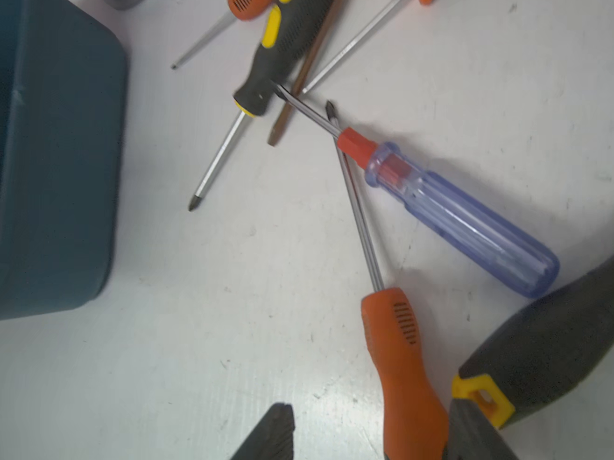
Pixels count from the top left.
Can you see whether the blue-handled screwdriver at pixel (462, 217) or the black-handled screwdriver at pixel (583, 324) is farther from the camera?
blue-handled screwdriver
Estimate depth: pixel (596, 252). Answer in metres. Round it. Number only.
0.09
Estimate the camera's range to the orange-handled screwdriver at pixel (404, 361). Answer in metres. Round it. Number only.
0.11
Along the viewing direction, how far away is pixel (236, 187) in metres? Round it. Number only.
0.20
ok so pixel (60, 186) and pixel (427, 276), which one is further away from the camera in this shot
pixel (60, 186)
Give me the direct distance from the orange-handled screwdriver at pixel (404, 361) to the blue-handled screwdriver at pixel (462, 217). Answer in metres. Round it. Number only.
0.05
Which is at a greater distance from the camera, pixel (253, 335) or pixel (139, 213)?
pixel (139, 213)
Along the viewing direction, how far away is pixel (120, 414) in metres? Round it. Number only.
0.25
